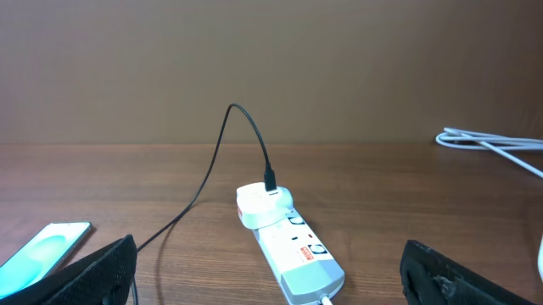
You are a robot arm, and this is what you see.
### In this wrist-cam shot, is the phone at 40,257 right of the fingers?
Nope.

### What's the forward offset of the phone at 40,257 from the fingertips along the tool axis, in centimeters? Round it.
18 centimeters along the approach axis.

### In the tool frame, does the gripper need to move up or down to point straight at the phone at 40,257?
Move down.

